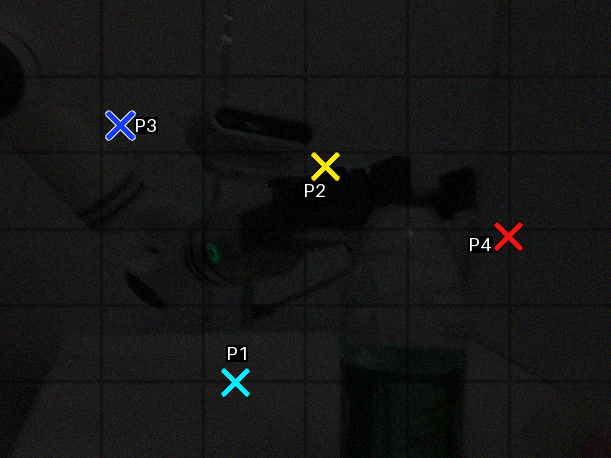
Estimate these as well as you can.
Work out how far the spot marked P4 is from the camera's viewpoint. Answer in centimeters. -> It's 84.3 cm away.
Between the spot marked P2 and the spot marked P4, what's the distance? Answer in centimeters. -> 28.7 cm or so.
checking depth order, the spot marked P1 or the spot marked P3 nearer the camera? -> The spot marked P1 is closest.
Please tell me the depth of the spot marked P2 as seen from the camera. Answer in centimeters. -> It's about 87.5 cm away.
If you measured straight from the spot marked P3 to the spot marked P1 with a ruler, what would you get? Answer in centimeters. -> That's roughly 38.0 cm.
